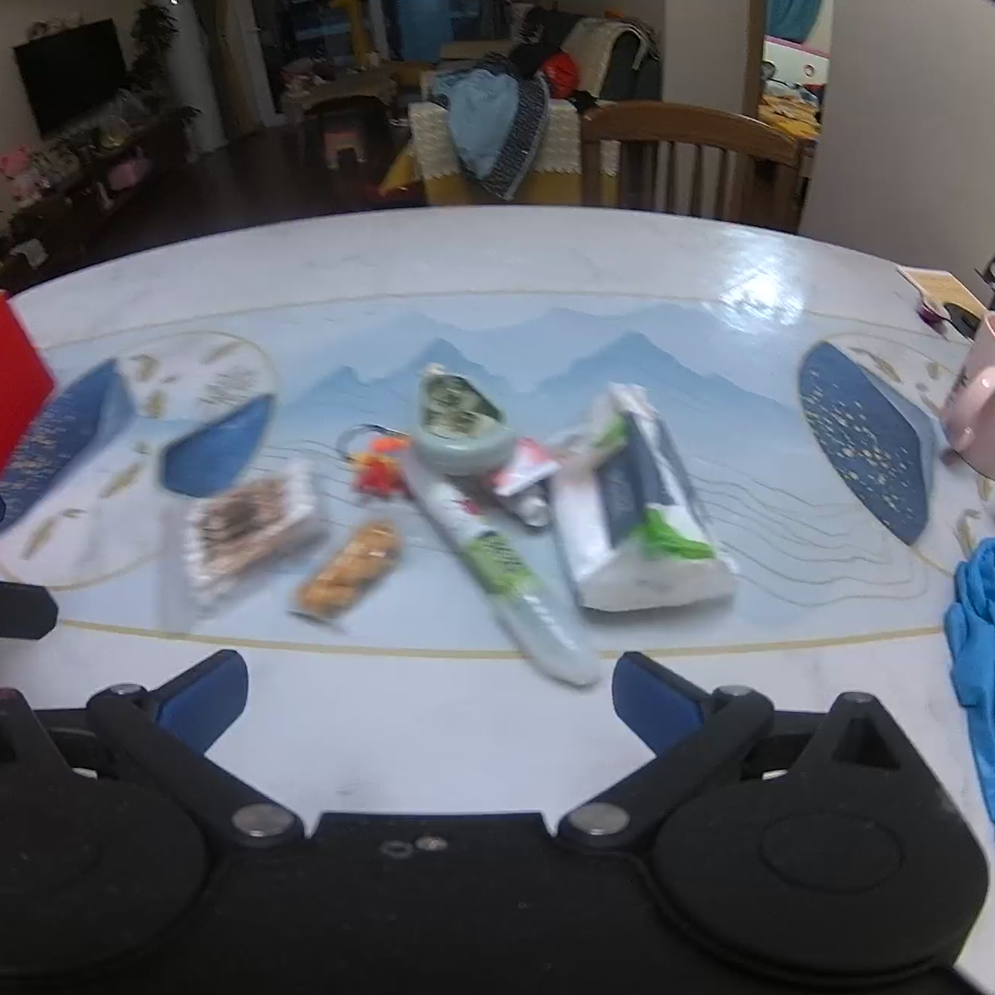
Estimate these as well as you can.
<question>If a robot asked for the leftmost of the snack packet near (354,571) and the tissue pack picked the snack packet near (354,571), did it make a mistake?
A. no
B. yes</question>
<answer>A</answer>
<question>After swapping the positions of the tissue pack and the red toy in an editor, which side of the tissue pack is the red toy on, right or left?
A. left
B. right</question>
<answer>B</answer>
